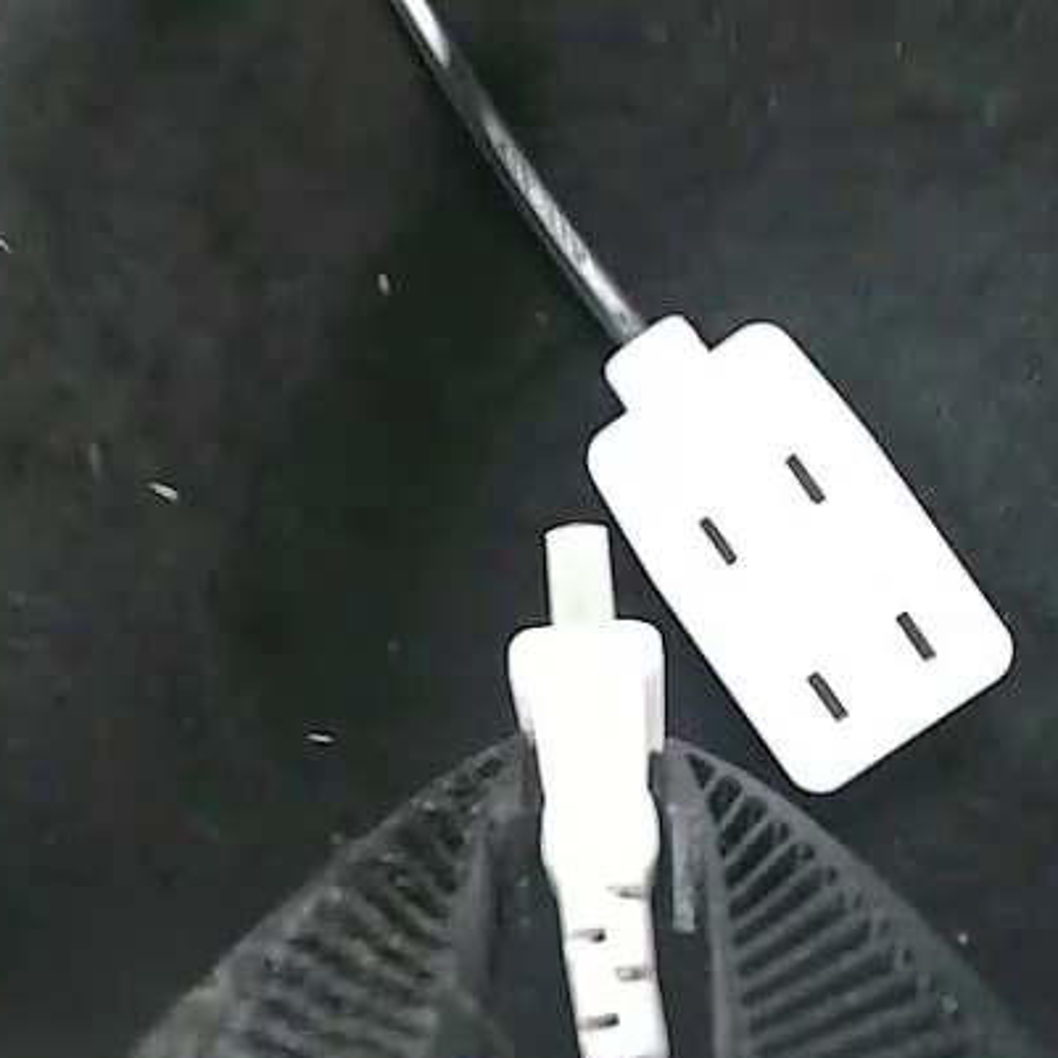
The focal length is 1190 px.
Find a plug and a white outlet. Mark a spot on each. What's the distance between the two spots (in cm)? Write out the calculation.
Plug: pixel (584, 663), depth ≈ 12.8 cm
White outlet: pixel (803, 555), depth ≈ 14.4 cm
Offset in the image plane ≈ 2.8 cm
Depth offset = 14.4 - 12.8 = 1.6 cm
Straight-line distance = √(offset in the image plane² + depth offset²) = √(2.8² + 1.6²) = 3.2 cm
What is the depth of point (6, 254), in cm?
15.8
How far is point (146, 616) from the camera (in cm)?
16.1
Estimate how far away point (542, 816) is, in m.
0.125
